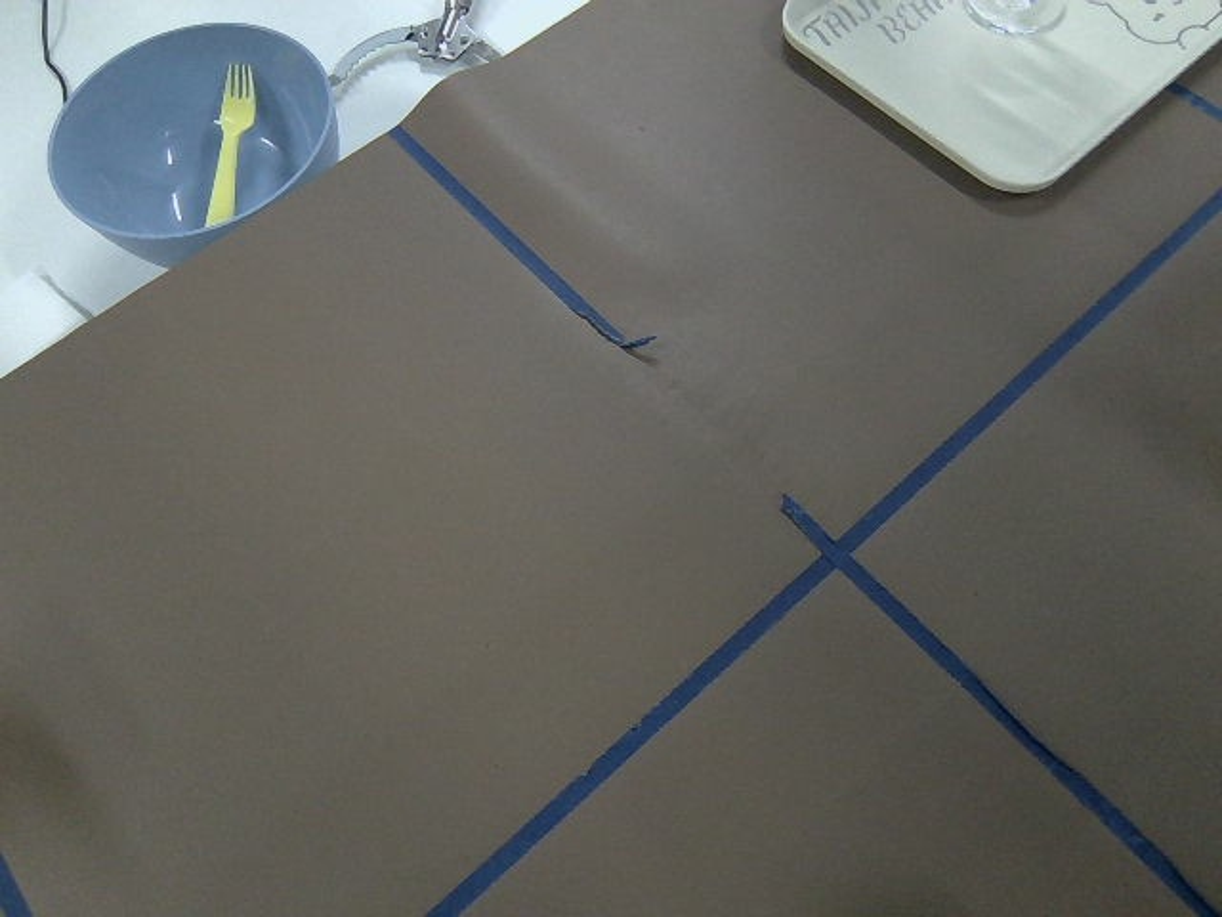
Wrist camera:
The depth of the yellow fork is 66.3 centimetres.
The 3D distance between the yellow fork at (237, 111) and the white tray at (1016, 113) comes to 54.9 centimetres.
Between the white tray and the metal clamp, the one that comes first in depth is the white tray.
